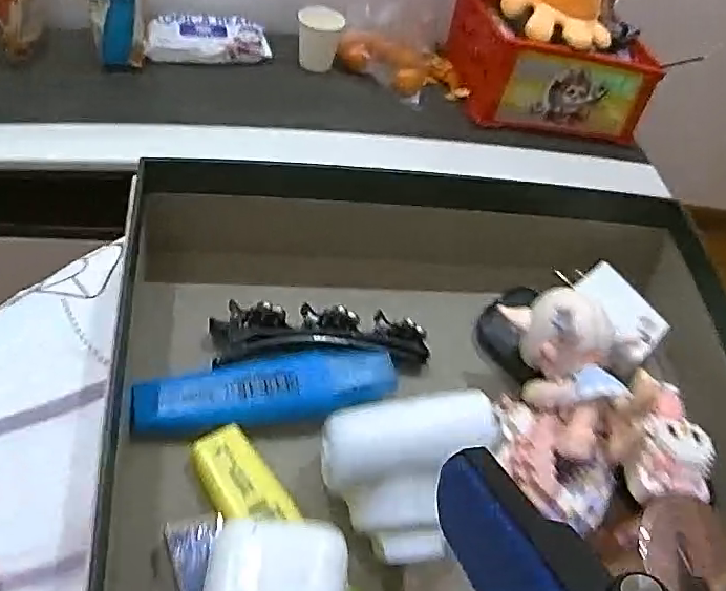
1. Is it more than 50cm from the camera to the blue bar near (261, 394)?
no
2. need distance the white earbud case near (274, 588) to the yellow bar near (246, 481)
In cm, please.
5.0cm
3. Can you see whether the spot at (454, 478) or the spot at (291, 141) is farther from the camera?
the spot at (291, 141)
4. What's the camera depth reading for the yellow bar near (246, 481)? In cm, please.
21.9cm
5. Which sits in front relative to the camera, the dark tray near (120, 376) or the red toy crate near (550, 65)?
the dark tray
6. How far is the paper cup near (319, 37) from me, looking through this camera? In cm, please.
95.1cm
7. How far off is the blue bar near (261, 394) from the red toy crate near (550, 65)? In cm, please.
85.7cm
